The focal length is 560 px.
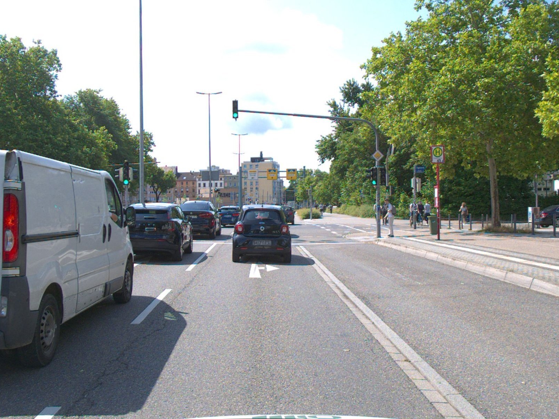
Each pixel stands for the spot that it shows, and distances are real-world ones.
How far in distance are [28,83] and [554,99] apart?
50201 millimetres

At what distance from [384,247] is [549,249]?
5.84 metres

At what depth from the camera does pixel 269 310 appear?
26.4ft

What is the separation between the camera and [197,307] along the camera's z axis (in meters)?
8.29

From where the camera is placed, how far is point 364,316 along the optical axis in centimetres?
770

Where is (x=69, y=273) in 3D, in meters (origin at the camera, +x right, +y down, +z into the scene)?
(-2.17, 0.63, 5.79)

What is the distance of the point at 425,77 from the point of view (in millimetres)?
23691

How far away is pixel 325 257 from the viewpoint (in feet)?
53.2

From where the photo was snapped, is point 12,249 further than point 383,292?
No

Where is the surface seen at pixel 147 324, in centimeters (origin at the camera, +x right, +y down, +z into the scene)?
(-163, 136, 695)

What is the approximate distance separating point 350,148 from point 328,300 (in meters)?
56.3

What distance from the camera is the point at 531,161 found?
23.5 meters

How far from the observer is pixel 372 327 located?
703 cm

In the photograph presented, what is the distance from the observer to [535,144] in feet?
76.8

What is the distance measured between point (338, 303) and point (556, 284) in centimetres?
362

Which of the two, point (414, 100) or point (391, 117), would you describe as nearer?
point (414, 100)

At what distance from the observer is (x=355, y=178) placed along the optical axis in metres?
67.9

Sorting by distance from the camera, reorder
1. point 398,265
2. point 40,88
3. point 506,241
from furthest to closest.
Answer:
point 40,88
point 506,241
point 398,265

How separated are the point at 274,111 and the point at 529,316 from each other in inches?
827

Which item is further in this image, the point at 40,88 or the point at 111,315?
the point at 40,88

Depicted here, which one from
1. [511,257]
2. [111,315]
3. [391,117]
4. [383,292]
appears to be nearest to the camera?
[111,315]

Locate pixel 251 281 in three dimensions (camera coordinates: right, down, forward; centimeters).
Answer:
(-56, 135, 1112)

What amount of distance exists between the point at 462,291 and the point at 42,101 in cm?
4957
